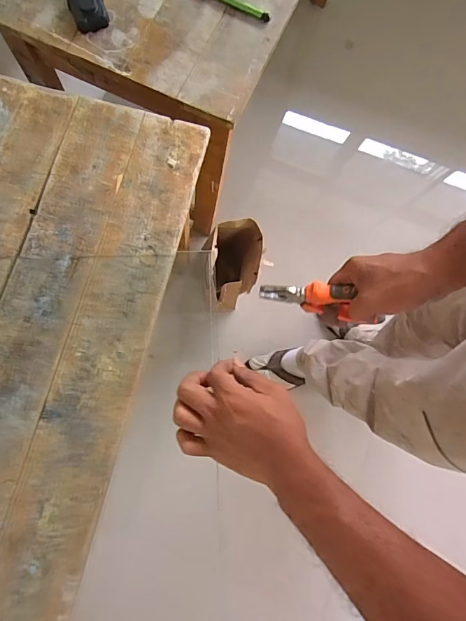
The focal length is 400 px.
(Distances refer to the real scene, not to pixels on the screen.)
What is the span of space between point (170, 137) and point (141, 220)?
12.9 cm

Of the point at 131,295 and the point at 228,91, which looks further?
the point at 228,91

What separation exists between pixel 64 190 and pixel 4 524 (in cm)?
39.3

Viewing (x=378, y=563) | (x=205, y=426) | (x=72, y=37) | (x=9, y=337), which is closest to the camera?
(x=378, y=563)

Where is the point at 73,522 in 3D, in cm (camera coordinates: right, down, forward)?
(-17.9, 22.7, 46.7)

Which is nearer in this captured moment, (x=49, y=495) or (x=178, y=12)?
(x=49, y=495)

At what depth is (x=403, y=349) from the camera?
1.00 m

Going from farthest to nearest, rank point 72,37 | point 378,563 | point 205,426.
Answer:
point 72,37, point 205,426, point 378,563

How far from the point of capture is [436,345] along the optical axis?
2.927ft

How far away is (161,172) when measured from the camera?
514 mm

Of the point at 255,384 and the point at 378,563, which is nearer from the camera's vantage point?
the point at 378,563

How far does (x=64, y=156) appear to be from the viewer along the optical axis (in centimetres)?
49.9

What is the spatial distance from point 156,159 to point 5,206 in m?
0.21

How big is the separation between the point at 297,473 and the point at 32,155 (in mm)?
497

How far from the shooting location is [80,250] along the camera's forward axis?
492 mm

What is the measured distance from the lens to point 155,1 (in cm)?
56.2

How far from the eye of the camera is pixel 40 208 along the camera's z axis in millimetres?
491

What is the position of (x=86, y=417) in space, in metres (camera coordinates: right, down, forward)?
(-0.175, 0.120, 0.477)

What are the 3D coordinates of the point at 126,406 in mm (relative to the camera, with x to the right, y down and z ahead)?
(-129, 108, 485)

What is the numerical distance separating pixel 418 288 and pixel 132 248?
0.33m

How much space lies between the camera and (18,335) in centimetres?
47.5

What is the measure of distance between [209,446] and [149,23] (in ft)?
2.00

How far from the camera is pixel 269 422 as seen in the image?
0.41 m
